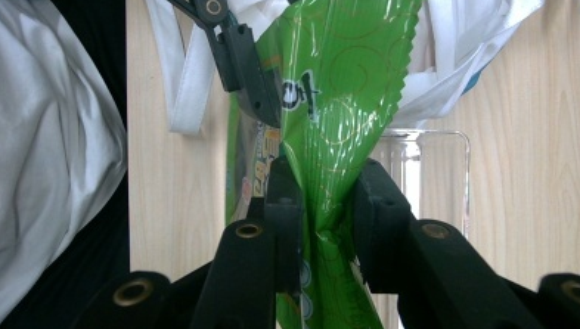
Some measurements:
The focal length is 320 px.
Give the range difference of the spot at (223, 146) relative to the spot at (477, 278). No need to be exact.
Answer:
0.25m
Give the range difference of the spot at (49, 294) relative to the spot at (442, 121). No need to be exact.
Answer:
0.07m
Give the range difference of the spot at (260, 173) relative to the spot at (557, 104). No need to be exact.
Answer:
-0.18m
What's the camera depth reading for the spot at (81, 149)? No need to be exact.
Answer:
0.32m
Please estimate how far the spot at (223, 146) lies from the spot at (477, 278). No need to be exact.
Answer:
0.27m
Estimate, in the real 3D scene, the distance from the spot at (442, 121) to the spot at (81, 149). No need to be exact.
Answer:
0.36m
